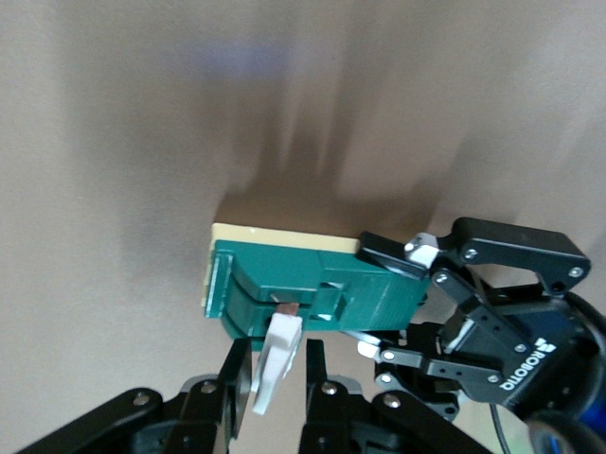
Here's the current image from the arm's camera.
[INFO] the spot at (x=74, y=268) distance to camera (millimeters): 181
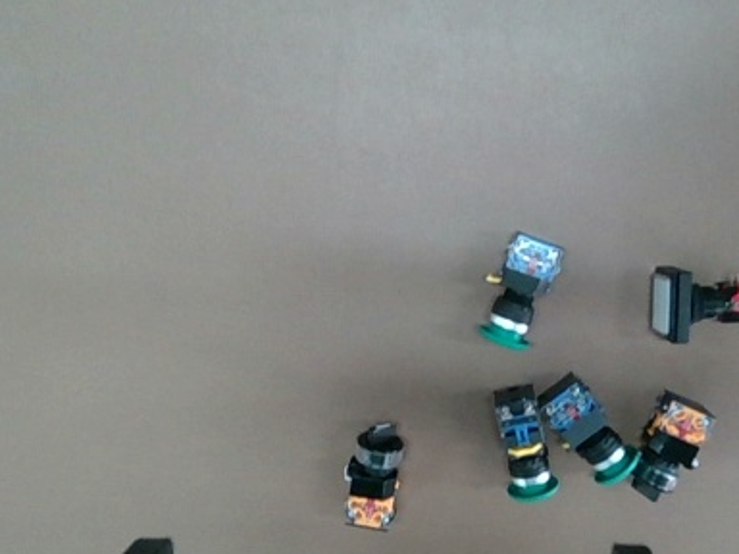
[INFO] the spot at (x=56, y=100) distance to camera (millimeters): 552
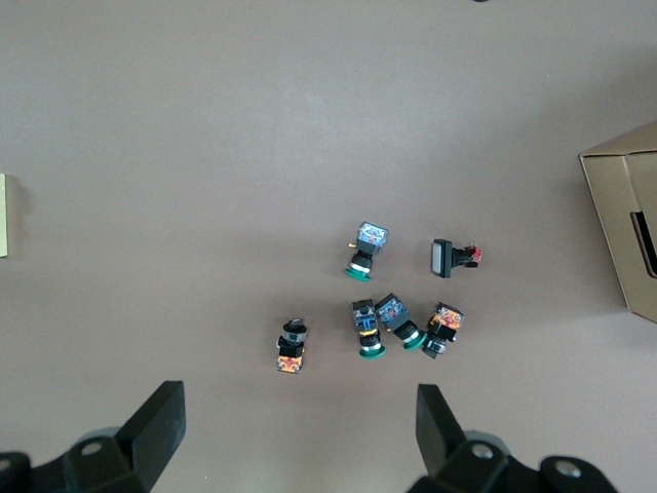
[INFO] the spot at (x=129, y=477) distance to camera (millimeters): 93
